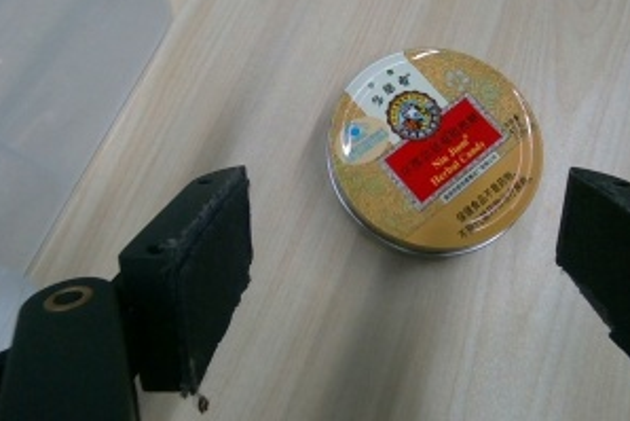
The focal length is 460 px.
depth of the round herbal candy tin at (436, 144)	15 cm
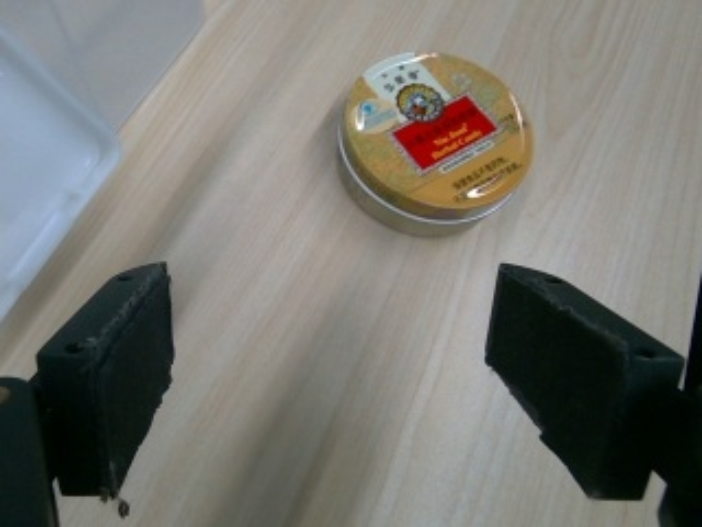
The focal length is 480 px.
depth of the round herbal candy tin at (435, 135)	17 cm
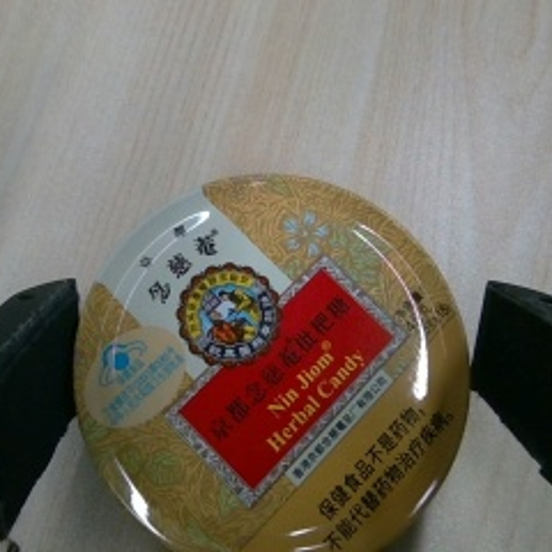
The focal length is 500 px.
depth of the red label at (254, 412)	9 cm
